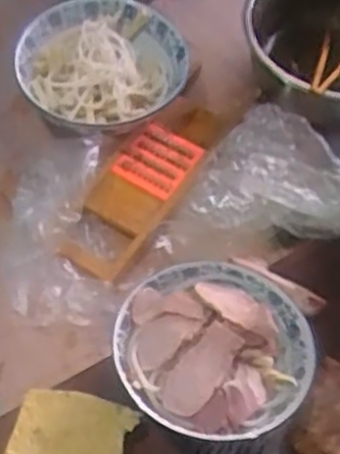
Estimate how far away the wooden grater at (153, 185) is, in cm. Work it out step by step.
Edge pixels: (200, 107), (80, 272)
True size ≈ 24.9 cm
Size in pixels = √((200 − 80)² + (272 − 107)²) = 204 px
Focal length ≈ 720 px
Depth = focal length × true size ÷ size in pixels = 720 × 24.9 ÷ 204 = 87.9 cm
